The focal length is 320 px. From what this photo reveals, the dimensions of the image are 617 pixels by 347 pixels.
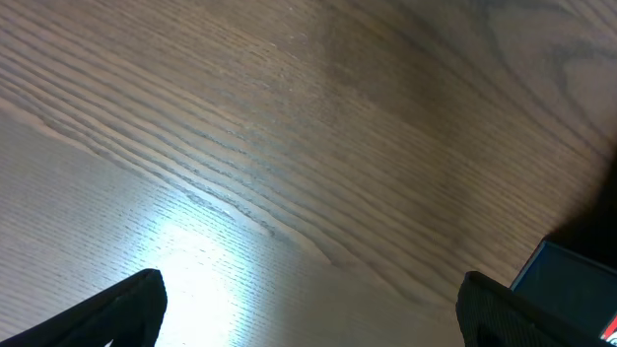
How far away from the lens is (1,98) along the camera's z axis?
24.7 centimetres

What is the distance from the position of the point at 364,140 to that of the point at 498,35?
5.63 inches

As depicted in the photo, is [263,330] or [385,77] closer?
[385,77]

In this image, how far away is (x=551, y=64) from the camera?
27.5 centimetres

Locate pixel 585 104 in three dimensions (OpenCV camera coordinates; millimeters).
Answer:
(248, -61, 283)

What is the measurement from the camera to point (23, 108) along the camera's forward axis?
25.0cm

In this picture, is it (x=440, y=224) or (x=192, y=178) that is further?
(x=440, y=224)

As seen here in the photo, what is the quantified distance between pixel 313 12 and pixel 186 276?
24.7cm

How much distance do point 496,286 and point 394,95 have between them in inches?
8.37

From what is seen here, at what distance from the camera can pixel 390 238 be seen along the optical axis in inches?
11.38

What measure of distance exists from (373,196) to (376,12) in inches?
6.00

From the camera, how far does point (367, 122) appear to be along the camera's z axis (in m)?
0.271

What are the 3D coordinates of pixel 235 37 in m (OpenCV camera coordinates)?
(-0.058, -0.107, 0.253)

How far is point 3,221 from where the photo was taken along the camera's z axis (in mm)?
262

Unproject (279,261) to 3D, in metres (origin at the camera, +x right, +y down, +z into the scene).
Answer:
(-0.026, 0.079, 0.285)

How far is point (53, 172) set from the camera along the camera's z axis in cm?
25.9

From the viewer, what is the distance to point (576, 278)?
0.259 m

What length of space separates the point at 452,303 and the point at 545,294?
3.01 inches

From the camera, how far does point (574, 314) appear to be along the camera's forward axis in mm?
248

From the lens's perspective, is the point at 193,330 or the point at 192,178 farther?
the point at 193,330

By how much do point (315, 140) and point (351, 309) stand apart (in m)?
0.160
